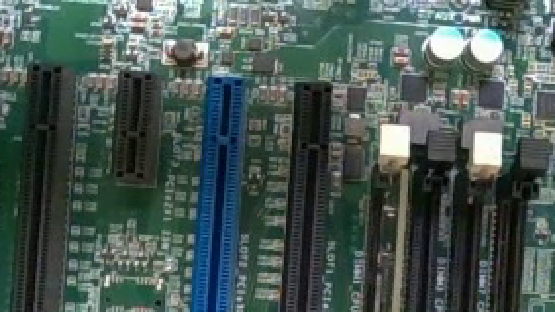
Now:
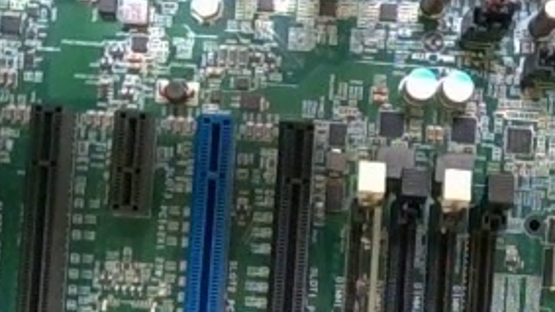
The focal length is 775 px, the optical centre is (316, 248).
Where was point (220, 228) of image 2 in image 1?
[231, 197]
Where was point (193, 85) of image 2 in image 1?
[202, 46]
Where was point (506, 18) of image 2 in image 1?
out of view
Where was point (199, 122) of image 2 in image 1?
[208, 84]
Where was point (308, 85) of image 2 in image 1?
[325, 46]
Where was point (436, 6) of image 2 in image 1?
out of view
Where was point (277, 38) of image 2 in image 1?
out of view
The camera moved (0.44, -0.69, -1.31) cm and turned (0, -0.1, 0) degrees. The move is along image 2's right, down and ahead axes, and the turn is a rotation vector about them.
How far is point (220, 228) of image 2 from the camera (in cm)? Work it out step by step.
In image 1: (231, 197)
Lens distortion: small
With the camera's turn undone = (231, 197) rotated by (0, 0.1, 0) degrees = (232, 197)
Disparity in y = 197 - 228 = -31 px
Pixels from centre = 197 - 248 = -51 px
Depth = (focal length * move down - pixels from centre * move ahead) / disparity = (775 * (-0.69) - (-51) * (-1.31)) / (-31) = (-534.75 - 66.81) / (-31) = -601.56 / (-31) = 19.4 cm
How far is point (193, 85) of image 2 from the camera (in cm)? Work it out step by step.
In image 1: (202, 46)
Lens distortion: small
With the camera's turn undone = (202, 46) rotated by (0, 0.1, 0) degrees = (203, 46)
Disparity in y = 46 - 85 = -39 px
Pixels from centre = 46 - 248 = -202 px
Depth = (focal length * move down - pixels from centre * move ahead) / disparity = (775 * (-0.69) - (-202) * (-1.31)) / (-39) = (-534.75 - 264.62) / (-39) = -799.37 / (-39) = 20.5 cm
